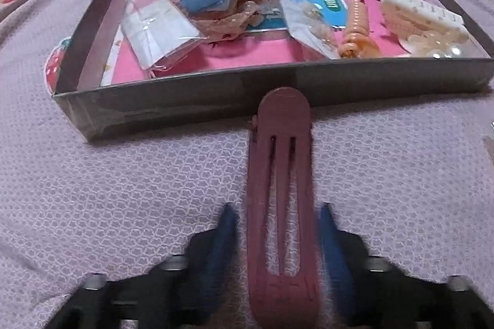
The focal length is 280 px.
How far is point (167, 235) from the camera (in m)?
0.11
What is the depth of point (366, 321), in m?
0.06
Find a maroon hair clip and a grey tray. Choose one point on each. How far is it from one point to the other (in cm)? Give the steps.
Maroon hair clip: at (281, 210), depth ≈ 11.5 cm
Grey tray: at (186, 105), depth ≈ 12.8 cm
Difference across the image ≈ 6.6 cm
Depth difference = 12.8 - 11.5 = 1.3 cm
Distance = √(difference across the image² + depth difference²) = √(6.6² + 1.3²) = 6.7 cm
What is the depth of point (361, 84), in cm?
14.3
